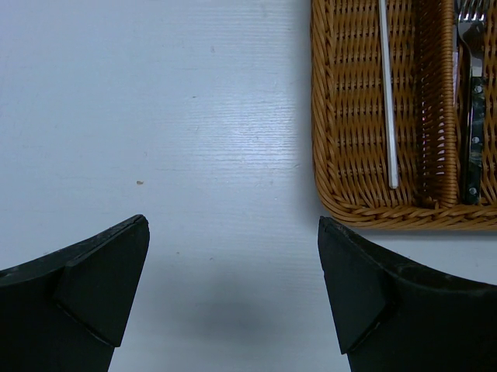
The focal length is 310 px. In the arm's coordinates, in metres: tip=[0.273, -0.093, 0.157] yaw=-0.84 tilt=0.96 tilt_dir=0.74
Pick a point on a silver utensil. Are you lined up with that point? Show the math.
Silver utensil: pixel (471, 19)
Where the gripper would land if lowered vertically: (240, 217)
Offset right in the image ~ 0.214 m
Offset up in the image ~ 0.184 m
Image right, in the arm's axes = (cos(yaw), sin(yaw)) = (cos(-0.84), sin(-0.84)) = (0.667, -0.745)
Image up, in the arm's axes = (-sin(yaw), cos(yaw)) = (0.745, 0.667)
Move = offset right * image right + offset up * image up = 0.214 * (0.667, -0.745) + 0.184 * (0.745, 0.667) = (0.280, -0.037) m
New position = tip + move = (0.273, -0.093) + (0.280, -0.037) = (0.553, -0.130) m
Distance to move = sqrt(0.280**2 + (-0.037)**2) = 0.282 m
Lined up (within 0.02 m)? 0.282 >= 0.02, so no
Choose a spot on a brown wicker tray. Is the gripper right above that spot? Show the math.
Brown wicker tray: pixel (349, 146)
Where the gripper would land if lowered vertically: (240, 217)
Offset right in the image ~ 0.103 m
Offset up in the image ~ 0.067 m
Image right, in the arm's axes = (cos(yaw), sin(yaw)) = (cos(-0.84), sin(-0.84)) = (0.667, -0.745)
Image up, in the arm's axes = (-sin(yaw), cos(yaw)) = (0.745, 0.667)
Move = offset right * image right + offset up * image up = 0.103 * (0.667, -0.745) + 0.067 * (0.745, 0.667) = (0.119, -0.032) m
New position = tip + move = (0.273, -0.093) + (0.119, -0.032) = (0.392, -0.125) m
Distance to move = sqrt(0.119**2 + (-0.032)**2) = 0.123 m
Lined up (within 0.02 m)? 0.123 >= 0.02, so no
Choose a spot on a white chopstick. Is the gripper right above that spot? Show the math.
White chopstick: pixel (384, 26)
Where the gripper would land if lowered vertically: (240, 217)
Offset right in the image ~ 0.133 m
Offset up in the image ~ 0.179 m
Image right, in the arm's axes = (cos(yaw), sin(yaw)) = (cos(-0.84), sin(-0.84)) = (0.667, -0.745)
Image up, in the arm's axes = (-sin(yaw), cos(yaw)) = (0.745, 0.667)
Move = offset right * image right + offset up * image up = 0.133 * (0.667, -0.745) + 0.179 * (0.745, 0.667) = (0.222, 0.020) m
New position = tip + move = (0.273, -0.093) + (0.222, 0.020) = (0.495, -0.073) m
Distance to move = sqrt(0.222**2 + 0.020**2) = 0.223 m
Lined up (within 0.02 m)? 0.223 >= 0.02, so no
